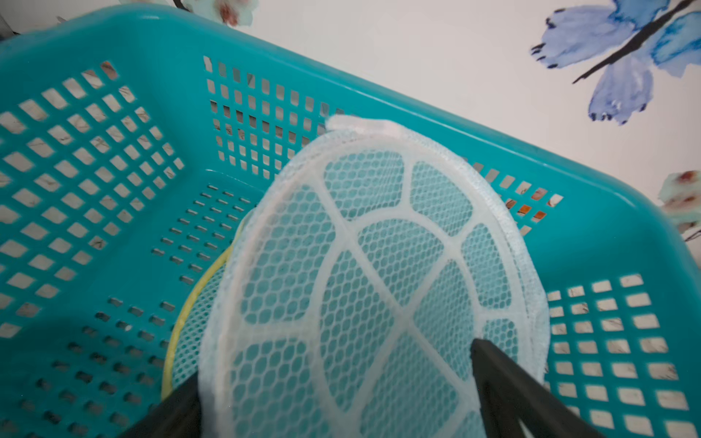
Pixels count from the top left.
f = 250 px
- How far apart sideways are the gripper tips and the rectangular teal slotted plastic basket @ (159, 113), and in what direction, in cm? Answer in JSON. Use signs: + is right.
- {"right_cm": -13.1}
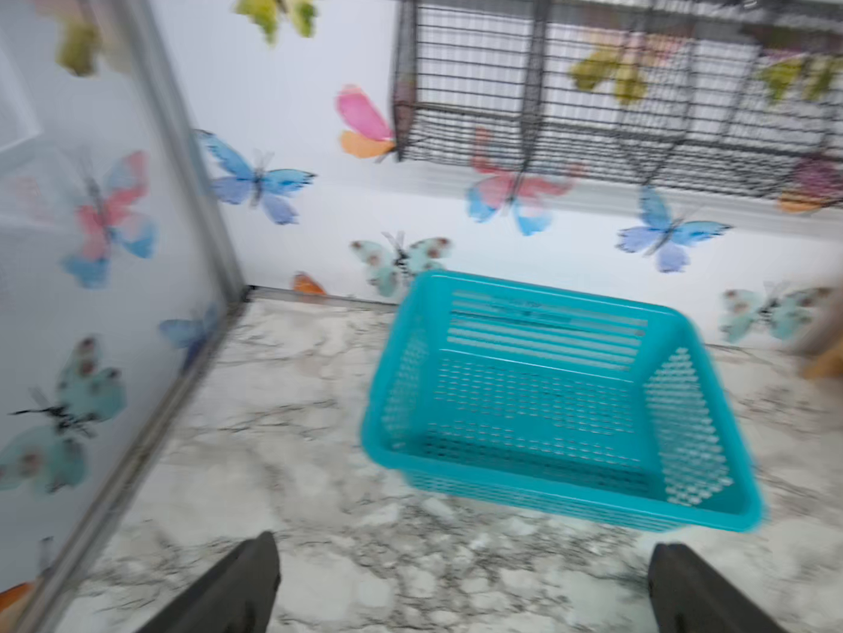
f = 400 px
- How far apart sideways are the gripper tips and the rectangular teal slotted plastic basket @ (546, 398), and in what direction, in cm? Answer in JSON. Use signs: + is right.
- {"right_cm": 10.9}
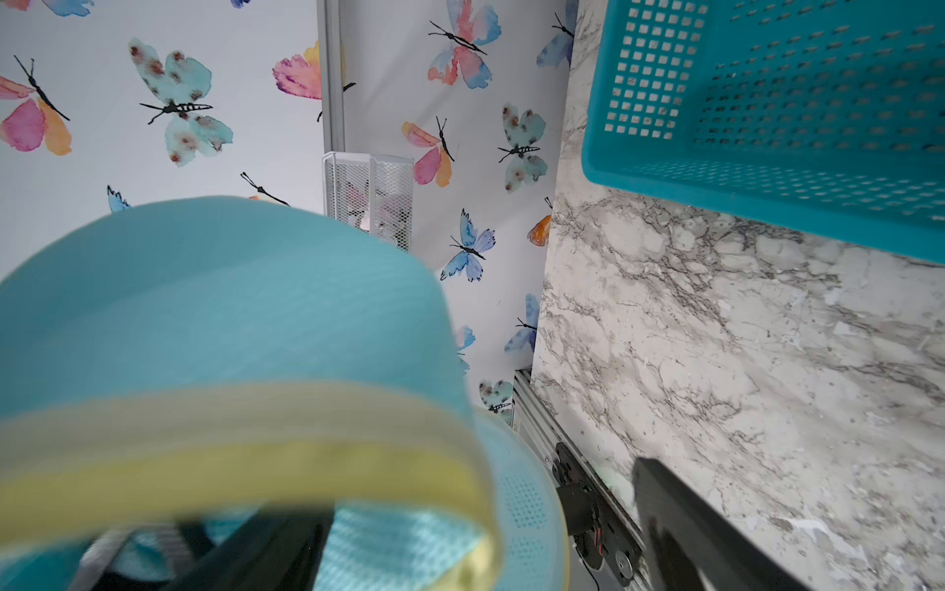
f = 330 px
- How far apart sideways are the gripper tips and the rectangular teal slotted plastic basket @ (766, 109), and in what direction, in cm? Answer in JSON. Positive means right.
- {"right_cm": 24.9}
